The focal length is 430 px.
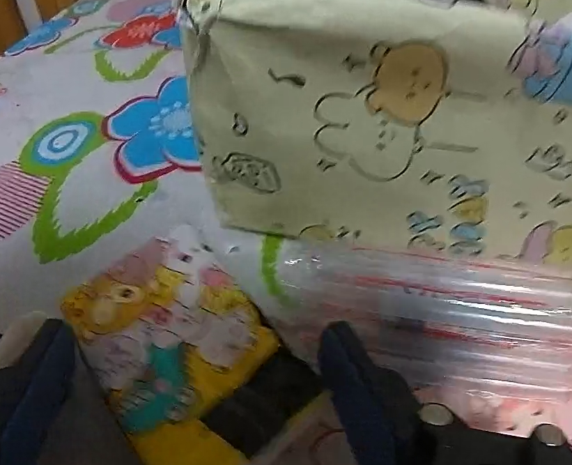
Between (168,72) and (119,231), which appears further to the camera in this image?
(168,72)

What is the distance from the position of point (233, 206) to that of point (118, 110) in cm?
12.2

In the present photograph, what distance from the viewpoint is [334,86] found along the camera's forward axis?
0.103 metres

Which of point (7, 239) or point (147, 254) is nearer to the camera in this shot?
point (147, 254)

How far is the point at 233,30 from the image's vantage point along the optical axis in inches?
3.64

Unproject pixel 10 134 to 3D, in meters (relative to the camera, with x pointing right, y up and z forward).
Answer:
(-0.166, 0.060, 0.218)

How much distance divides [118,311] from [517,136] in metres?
0.123

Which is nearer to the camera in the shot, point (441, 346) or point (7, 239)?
point (441, 346)

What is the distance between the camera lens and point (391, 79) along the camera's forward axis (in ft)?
0.321

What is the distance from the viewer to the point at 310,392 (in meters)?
0.105

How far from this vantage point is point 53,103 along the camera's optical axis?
23.7 cm

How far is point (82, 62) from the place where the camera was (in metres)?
0.270

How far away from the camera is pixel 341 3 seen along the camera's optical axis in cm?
8.6

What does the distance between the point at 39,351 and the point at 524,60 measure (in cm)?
13.6

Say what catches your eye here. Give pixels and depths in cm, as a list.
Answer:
- yellow cartoon tissue pack (180, 353): 10.9 cm
- fabric basket (444, 130): 10.7 cm

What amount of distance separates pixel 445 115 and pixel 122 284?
0.338 ft

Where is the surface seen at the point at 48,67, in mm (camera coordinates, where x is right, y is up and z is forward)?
(-175, 126, 270)

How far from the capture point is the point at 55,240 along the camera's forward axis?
16.5 cm
